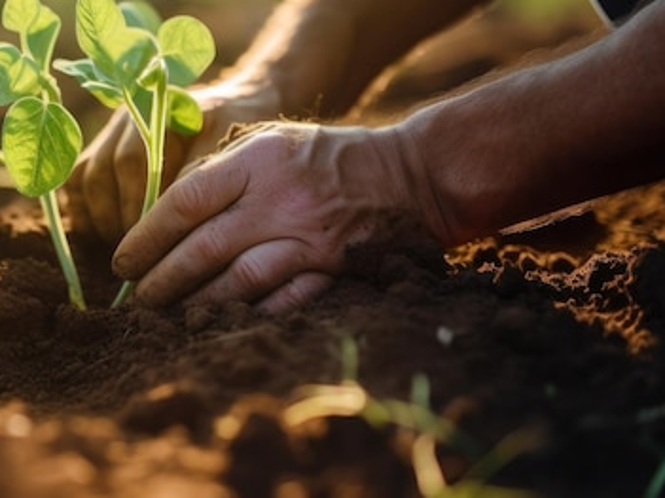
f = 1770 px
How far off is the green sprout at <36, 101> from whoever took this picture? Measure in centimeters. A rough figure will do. About 90 centimeters.
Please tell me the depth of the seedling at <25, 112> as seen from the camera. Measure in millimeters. Somewhere near 896 millimeters.
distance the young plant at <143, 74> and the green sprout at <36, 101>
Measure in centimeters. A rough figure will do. ~6 centimeters
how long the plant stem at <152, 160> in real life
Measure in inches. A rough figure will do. It's about 5 inches long.
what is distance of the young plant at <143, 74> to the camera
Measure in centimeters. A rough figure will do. Roughly 90 centimeters.
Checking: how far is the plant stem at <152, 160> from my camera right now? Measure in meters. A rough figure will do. About 0.92 meters.
